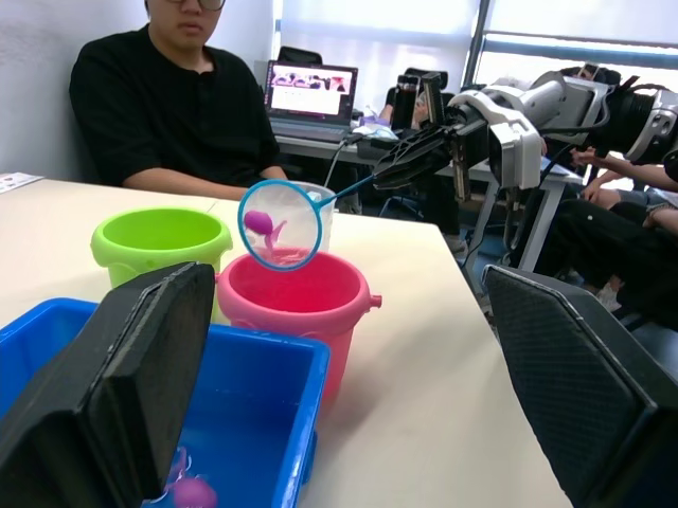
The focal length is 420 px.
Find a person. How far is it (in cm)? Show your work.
Position in the image: (174, 107)
Edge pixels: (85, 143), (252, 75)
Apparent size = √((252 − 85)² + (143 − 75)²) = 180 px
Physical size ≈ 44.3 cm
Distance = focal length × physical size / apparent size = 420 × 44.3 / 180 = 103.4 cm
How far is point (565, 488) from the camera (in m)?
0.071
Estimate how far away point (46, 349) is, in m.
0.278
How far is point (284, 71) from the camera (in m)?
1.444
